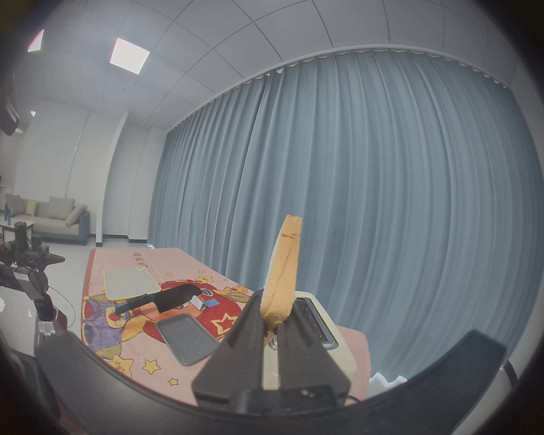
depth at the bread seen at (281,277):
7.3 cm
point (292,209) depth value:
105.9 cm
point-to-point distance point (250,203)–the bread seen at (281,277):
124.9 cm
point (250,203)/point (384,215) farther from lens:
Point (250,203)
point (202,174) z-depth:
173.3 cm
distance camera to point (300,112):
109.3 cm
